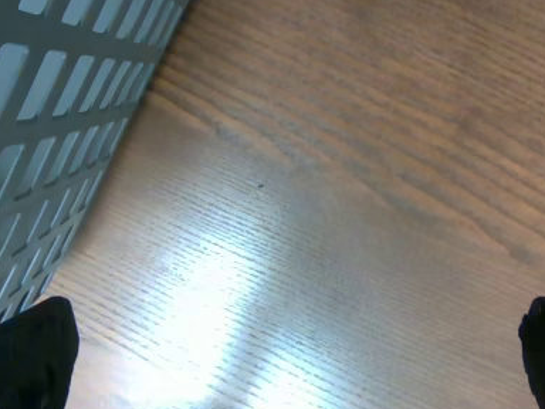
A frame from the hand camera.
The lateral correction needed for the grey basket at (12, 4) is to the left.
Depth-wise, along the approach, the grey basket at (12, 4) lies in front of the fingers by 0.06 metres.
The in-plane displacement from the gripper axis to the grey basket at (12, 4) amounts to 0.08 metres to the left and 0.06 metres up.
